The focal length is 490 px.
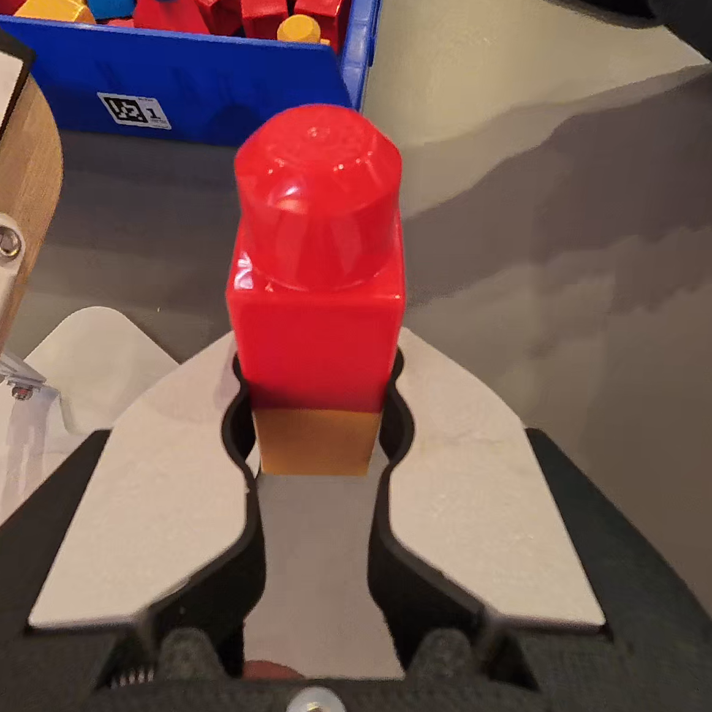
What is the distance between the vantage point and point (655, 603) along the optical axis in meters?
0.065

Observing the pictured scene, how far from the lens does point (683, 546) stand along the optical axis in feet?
0.965

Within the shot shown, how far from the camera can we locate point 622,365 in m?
0.321

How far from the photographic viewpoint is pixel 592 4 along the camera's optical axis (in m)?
0.392

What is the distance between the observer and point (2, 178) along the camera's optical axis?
161 millimetres

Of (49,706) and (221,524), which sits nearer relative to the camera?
(49,706)

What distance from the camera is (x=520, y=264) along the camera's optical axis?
337 millimetres

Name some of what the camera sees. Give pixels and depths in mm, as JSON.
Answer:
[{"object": "red block", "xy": [314, 298], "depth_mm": 86}, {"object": "yellow block", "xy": [314, 441], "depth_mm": 123}, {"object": "blue bin", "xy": [177, 68], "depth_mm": 279}]

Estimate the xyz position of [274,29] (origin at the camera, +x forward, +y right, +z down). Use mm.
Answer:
(356, -59, -230)

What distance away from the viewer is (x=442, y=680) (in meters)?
0.054

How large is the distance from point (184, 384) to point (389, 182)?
58 millimetres

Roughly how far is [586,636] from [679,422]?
11.87 inches

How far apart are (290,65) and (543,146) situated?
0.189 metres

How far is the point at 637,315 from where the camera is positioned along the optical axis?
33.0cm

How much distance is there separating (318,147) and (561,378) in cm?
28.0

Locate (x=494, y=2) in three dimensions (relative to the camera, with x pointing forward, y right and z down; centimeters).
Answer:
(39.2, 10.1, -26.4)
